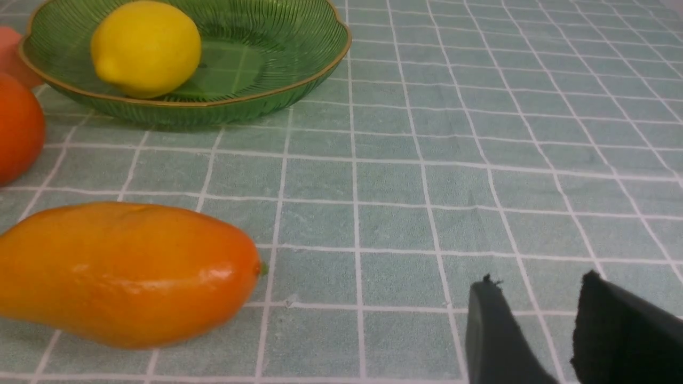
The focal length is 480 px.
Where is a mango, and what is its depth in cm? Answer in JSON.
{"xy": [122, 272], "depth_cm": 19.0}
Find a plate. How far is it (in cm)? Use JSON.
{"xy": [299, 59], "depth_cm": 42.2}
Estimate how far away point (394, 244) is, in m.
0.284
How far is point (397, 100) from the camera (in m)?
0.402
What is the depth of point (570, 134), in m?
0.386
